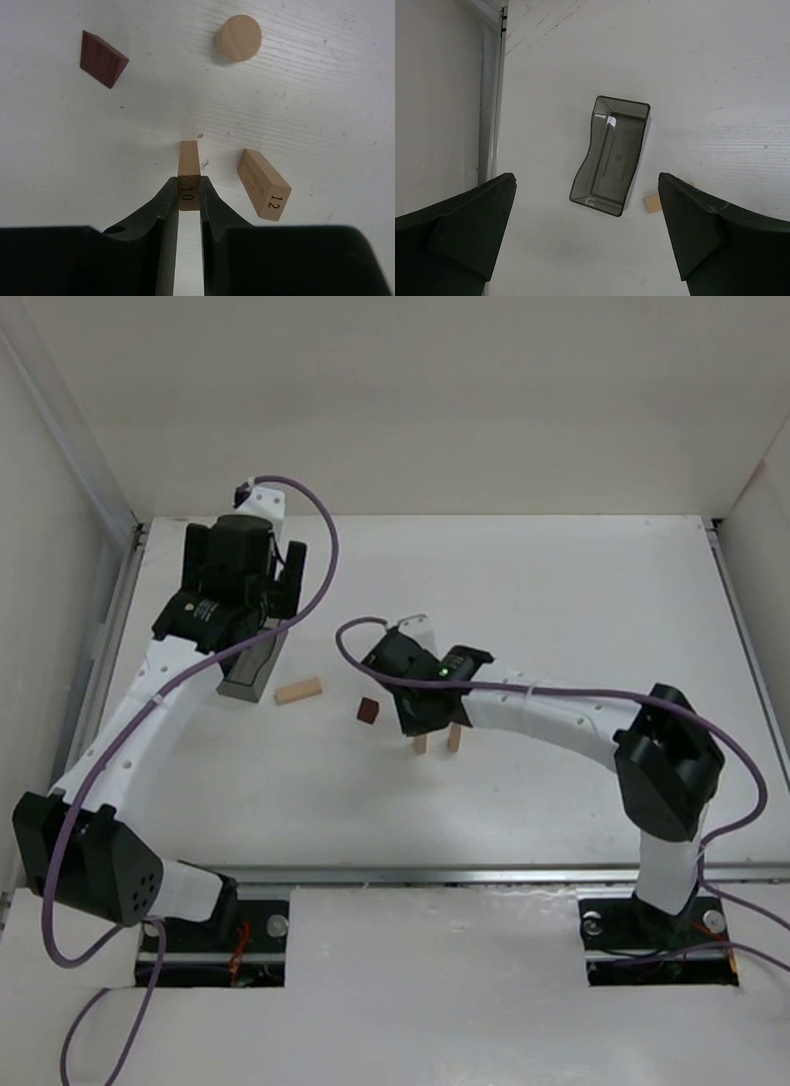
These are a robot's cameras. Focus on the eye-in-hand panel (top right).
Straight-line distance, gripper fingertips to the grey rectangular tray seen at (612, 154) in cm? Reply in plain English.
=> Around 25.4 centimeters, I'd say.
